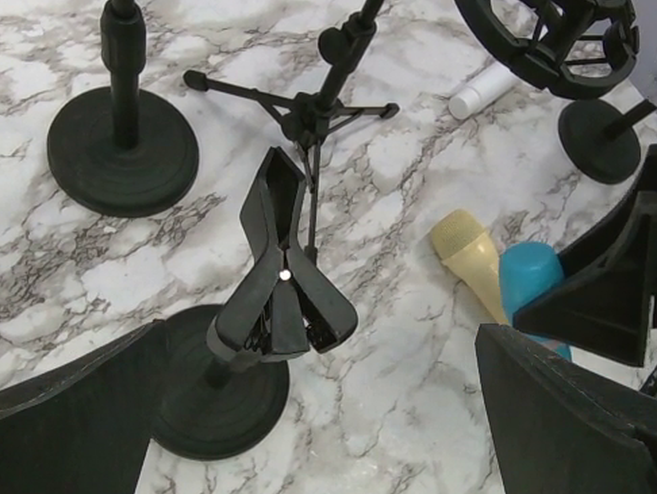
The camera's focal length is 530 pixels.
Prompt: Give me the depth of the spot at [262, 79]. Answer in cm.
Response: Its depth is about 49.8 cm.

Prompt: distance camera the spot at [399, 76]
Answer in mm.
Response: It's 554 mm away.

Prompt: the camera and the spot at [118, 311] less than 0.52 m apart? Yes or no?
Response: yes

